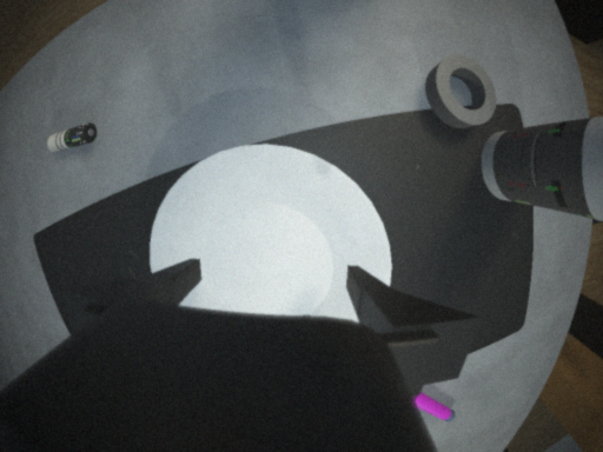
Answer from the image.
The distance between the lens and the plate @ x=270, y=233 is 175 millimeters.
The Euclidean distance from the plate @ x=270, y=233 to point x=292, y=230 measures 16 millimeters.
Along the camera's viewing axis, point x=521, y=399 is 214 millimeters out.
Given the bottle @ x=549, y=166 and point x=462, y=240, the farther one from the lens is point x=462, y=240.
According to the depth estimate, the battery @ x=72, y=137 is 153 millimeters from the camera.
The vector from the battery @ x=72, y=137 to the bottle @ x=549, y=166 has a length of 346 millimeters.
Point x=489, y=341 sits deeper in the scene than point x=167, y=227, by 29 millimeters.
